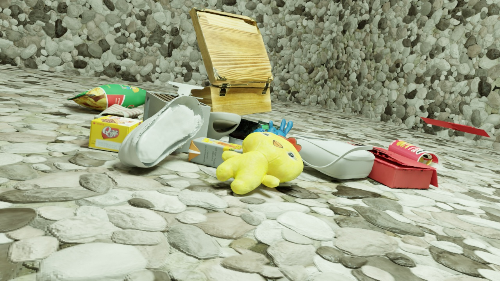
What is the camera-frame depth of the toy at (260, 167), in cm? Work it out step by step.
Edges: (216, 174), (300, 156)
Real span across the line of sight: about 17.0 cm
Span in pixels = sqrt((300 - 216)^2 + (174 - 156)^2) = 86 px
Focal length: about 360 px
Depth = focal length * real span / span in pixels = 360 * 17.0 / 86 = 71.2 cm
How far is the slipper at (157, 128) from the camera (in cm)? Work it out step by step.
Edges: (121, 163), (200, 106)
Real span across the line of sight: about 20.1 cm
Span in pixels = sqrt((200 - 121)^2 + (163 - 106)^2) = 97 px
Depth = focal length * real span / span in pixels = 360 * 20.1 / 97 = 74.6 cm
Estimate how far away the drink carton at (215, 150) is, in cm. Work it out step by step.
Edges: (190, 141), (241, 153)
Real span across the line of sight: about 11.5 cm
Span in pixels = sqrt((241 - 190)^2 + (153 - 141)^2) = 52 px
Depth = focal length * real span / span in pixels = 360 * 11.5 / 52 = 79.6 cm
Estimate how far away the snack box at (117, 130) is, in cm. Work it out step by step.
Edges: (90, 122), (141, 122)
Real span across the line of sight: about 11.4 cm
Span in pixels = 141 - 90 = 51 px
Depth = focal length * real span / span in pixels = 360 * 11.4 / 51 = 80.5 cm
